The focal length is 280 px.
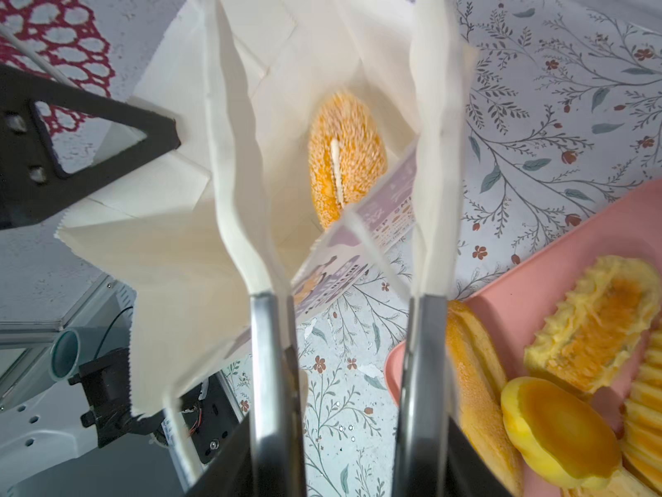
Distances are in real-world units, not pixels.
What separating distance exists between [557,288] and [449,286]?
1.061ft

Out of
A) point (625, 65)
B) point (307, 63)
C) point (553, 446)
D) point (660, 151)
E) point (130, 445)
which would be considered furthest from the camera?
point (130, 445)

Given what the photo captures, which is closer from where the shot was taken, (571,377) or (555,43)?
(571,377)

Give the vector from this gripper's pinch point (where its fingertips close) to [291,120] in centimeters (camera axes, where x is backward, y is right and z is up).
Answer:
(-10.9, -3.3, 13.6)

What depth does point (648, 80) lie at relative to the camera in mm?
299

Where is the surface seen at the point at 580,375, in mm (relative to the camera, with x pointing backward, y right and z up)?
(-244, 231, -109)

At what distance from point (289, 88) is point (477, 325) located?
10.73 inches

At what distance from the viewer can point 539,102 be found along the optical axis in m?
0.341

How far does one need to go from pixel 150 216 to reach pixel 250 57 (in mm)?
113

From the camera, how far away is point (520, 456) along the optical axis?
0.251 meters

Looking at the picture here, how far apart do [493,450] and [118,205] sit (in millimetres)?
349

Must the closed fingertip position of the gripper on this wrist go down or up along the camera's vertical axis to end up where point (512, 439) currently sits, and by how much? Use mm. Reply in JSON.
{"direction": "down", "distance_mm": 105}

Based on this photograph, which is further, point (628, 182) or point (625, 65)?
point (625, 65)

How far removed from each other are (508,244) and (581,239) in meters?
0.071

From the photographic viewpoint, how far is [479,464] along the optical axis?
61 mm

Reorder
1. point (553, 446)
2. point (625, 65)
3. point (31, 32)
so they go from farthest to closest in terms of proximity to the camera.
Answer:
1. point (31, 32)
2. point (625, 65)
3. point (553, 446)

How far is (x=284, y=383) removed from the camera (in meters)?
0.064

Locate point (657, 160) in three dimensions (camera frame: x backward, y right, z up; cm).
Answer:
(-28.2, 36.3, 9.2)

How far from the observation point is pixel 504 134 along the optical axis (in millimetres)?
350

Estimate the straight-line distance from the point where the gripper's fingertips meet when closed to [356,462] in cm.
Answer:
31.2

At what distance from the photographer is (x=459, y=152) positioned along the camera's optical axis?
0.064 meters

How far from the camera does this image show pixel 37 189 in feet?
0.453

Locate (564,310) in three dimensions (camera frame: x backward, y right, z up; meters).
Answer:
(-0.254, 0.226, -0.055)

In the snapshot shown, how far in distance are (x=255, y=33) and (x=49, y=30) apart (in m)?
0.352

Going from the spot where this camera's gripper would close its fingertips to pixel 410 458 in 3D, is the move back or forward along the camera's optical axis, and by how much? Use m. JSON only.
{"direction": "back", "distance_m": 0.035}

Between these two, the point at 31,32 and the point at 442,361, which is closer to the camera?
the point at 442,361

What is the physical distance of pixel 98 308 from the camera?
0.579 meters
